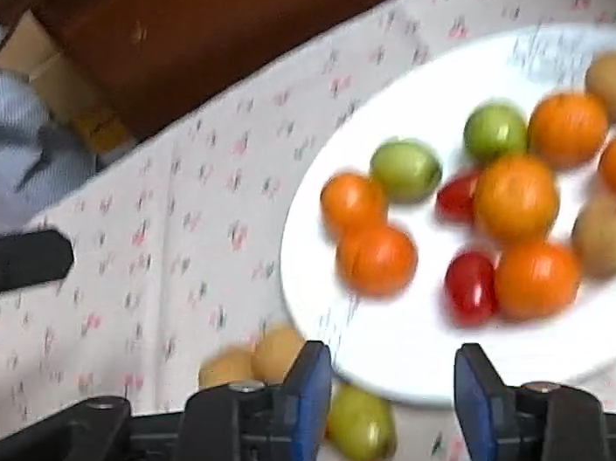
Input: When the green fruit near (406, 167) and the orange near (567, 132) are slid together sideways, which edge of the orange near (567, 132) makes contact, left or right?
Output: left
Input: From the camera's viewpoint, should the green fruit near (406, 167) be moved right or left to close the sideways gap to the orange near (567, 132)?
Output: right
